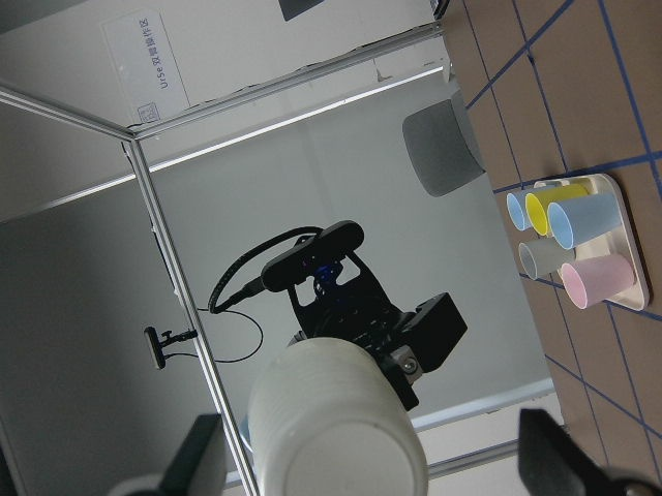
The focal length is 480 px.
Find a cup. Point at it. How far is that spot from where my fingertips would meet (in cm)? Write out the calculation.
Where the fingertips would meet: at (369, 424), depth ≈ 16.0 cm
Cup: at (592, 279), depth ≈ 72.6 cm
Ahead = object depth - fingertip depth = 72.6 - 16.0 = 56.6 cm
Right of the fingertips ≈ 37.7 cm
Down from the fingertips ≈ -0.7 cm
Distance = √(ahead² + right² + down²) = √(56.6² + 37.7² + (-0.7)²) = 68.0 cm
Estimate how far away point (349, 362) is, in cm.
19.9
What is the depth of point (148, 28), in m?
2.43
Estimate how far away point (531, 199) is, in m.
0.82
